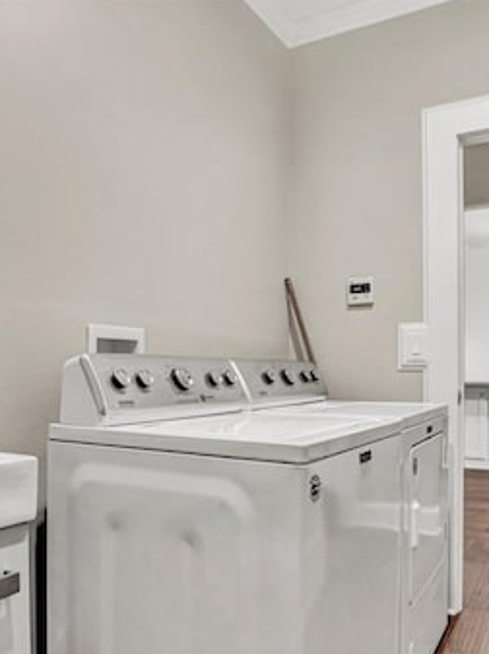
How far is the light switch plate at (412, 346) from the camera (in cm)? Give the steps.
Edges: (412, 322), (412, 370)
True size ~ 19.8 cm
Apparent size = 370 - 322 = 48 px
Focal length ~ 630 px
Depth = focal length * true size / apparent size = 630 * 19.8 / 48 = 259.9 cm
